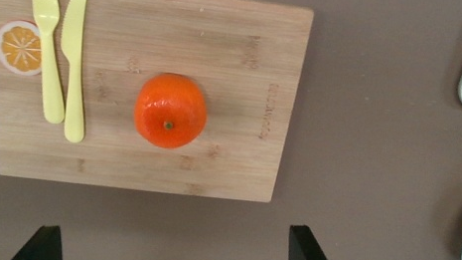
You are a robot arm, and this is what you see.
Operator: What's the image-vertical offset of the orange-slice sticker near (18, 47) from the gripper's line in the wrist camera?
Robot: 8.4 cm up.
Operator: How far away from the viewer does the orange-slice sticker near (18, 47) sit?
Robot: Approximately 40.2 cm.
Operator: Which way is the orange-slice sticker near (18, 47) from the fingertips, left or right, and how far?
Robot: 18.1 cm left.
